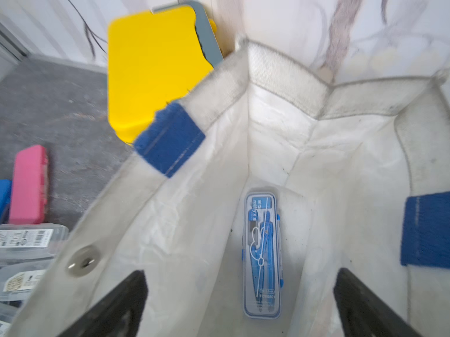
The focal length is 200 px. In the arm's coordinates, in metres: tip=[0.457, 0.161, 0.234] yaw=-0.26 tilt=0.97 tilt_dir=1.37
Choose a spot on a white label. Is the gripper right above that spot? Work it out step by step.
White label: pixel (24, 280)
Where the gripper would land: (248, 286)
Offset right in the image ≈ -0.305 m
Offset up in the image ≈ 0.003 m
Image right, in the arm's axes = (cos(yaw), sin(yaw)) = (cos(-0.26), sin(-0.26)) = (0.966, -0.257)
Image up, in the arm's axes = (-sin(yaw), cos(yaw)) = (0.257, 0.966)
Move = offset right * image right + offset up * image up = -0.305 * (0.966, -0.257) + 0.003 * (0.257, 0.966) = (-0.294, 0.081) m
Goal = tip + move = (0.457, 0.161) + (-0.294, 0.081) = (0.163, 0.242) m
Distance to move = sqrt((-0.294)^2 + 0.081^2) = 0.305 m
Lined up (within 0.02 m)? 0.305 >= 0.02, so no
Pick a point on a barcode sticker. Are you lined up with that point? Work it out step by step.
Barcode sticker: pixel (6, 235)
Where the gripper would land: (248, 286)
Offset right in the image ≈ -0.372 m
Offset up in the image ≈ 0.059 m
Image right, in the arm's axes = (cos(yaw), sin(yaw)) = (cos(-0.26), sin(-0.26)) = (0.966, -0.257)
Image up, in the arm's axes = (-sin(yaw), cos(yaw)) = (0.257, 0.966)
Move = offset right * image right + offset up * image up = -0.372 * (0.966, -0.257) + 0.059 * (0.257, 0.966) = (-0.344, 0.153) m
Goal = tip + move = (0.457, 0.161) + (-0.344, 0.153) = (0.113, 0.314) m
Distance to move = sqrt((-0.344)^2 + 0.153^2) = 0.376 m
Lined up (within 0.02 m)? 0.376 >= 0.02, so no
